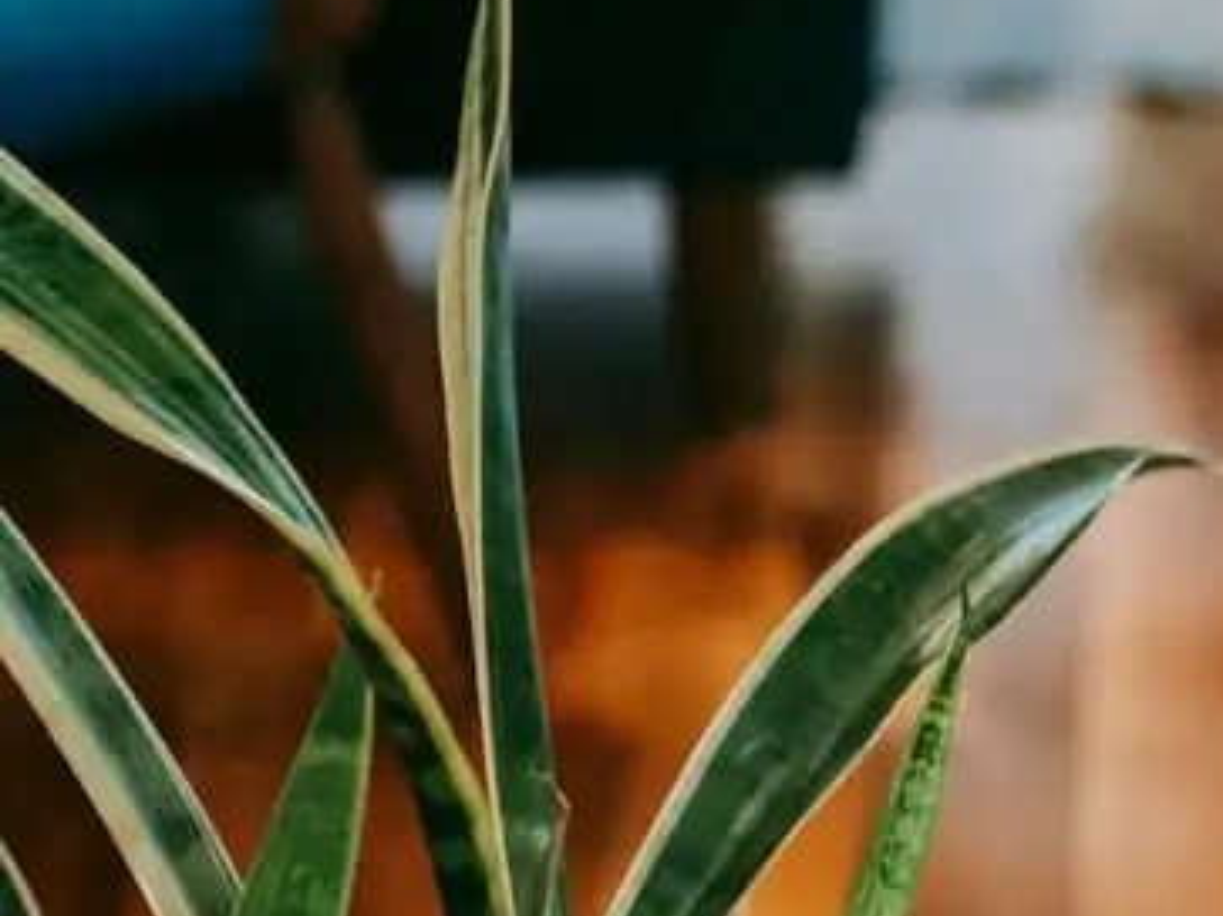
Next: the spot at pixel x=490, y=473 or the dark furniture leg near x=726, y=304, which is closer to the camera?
Looks like the spot at pixel x=490, y=473.
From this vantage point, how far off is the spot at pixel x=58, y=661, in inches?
Approximately 38.6 in.
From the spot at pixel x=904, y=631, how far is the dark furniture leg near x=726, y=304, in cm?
Close to 224.9 cm.
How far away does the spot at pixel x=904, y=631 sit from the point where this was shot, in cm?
98.4 cm.
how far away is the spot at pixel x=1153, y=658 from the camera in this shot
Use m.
It's roughly 2.835 m from the lens.
